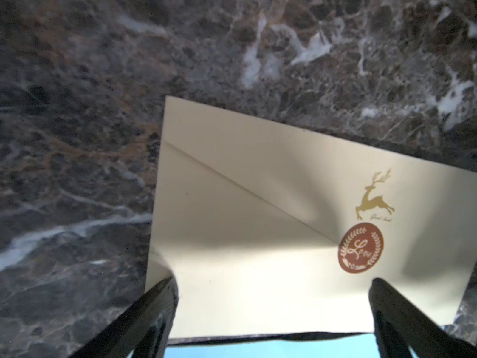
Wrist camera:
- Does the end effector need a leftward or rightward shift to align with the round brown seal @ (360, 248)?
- right
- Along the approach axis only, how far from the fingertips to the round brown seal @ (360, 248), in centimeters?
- 2.4 cm
